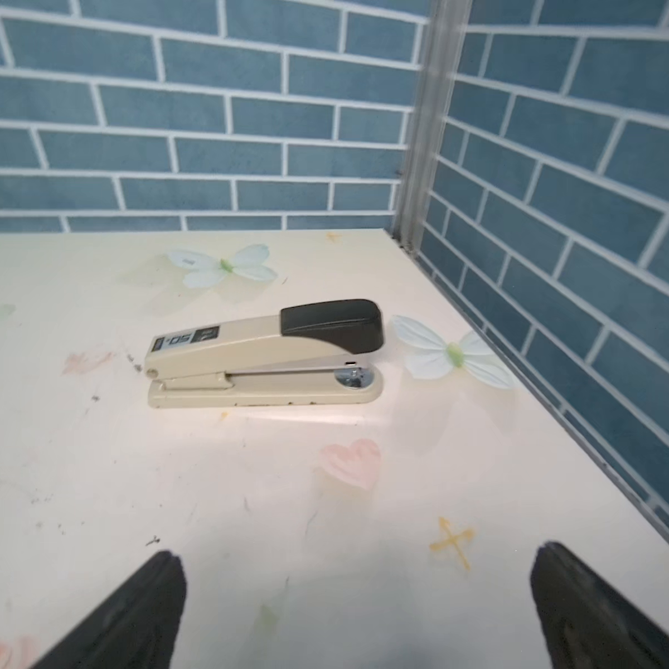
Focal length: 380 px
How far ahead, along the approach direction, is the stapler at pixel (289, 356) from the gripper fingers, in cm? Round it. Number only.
14

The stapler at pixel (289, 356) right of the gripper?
no

